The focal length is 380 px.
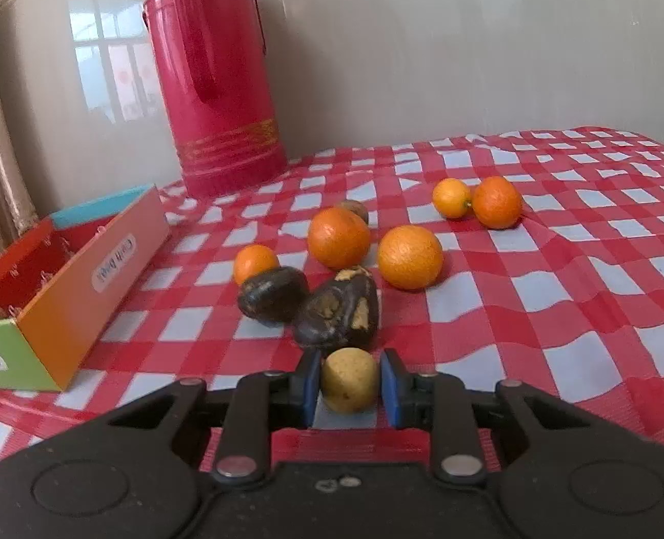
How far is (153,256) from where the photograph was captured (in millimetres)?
336

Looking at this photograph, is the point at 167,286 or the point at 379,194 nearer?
the point at 167,286

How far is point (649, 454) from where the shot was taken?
45 mm

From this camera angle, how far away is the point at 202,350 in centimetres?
20.6

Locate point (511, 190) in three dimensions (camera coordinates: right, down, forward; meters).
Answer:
(0.127, -0.056, 0.246)

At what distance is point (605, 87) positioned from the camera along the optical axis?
44.9cm

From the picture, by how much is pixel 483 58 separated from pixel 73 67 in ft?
2.330

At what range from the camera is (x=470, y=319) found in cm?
18.1

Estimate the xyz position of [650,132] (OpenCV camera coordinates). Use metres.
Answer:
(0.558, -0.243, 0.464)

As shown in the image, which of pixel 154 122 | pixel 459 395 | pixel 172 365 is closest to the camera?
pixel 459 395

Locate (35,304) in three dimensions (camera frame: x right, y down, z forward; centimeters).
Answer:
(-17.5, 2.0, 17.4)

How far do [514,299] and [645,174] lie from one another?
0.286 metres

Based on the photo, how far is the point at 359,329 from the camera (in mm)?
171

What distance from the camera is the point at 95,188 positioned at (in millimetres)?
633

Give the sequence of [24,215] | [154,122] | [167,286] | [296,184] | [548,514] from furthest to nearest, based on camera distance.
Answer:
[24,215] > [154,122] > [296,184] > [167,286] > [548,514]

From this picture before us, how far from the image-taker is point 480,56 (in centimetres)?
46.7

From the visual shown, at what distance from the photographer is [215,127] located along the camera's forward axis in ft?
1.374

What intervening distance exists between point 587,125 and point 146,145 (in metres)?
0.743

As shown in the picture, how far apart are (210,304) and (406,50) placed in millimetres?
450

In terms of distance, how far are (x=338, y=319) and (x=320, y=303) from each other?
14 millimetres

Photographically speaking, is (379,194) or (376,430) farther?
(379,194)

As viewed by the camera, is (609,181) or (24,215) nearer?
(609,181)

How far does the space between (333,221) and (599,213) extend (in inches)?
8.59
